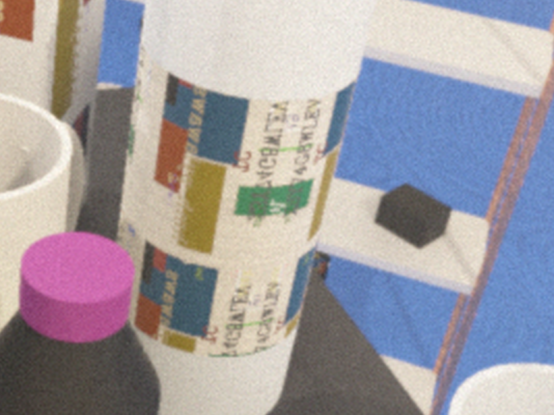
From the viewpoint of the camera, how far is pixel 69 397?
0.908 feet

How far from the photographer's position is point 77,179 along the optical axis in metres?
0.439

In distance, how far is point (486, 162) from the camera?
252.7 cm

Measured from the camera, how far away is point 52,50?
42.1 cm

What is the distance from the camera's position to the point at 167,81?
0.353m

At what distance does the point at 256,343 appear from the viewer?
40.9 centimetres

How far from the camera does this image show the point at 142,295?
0.401 meters
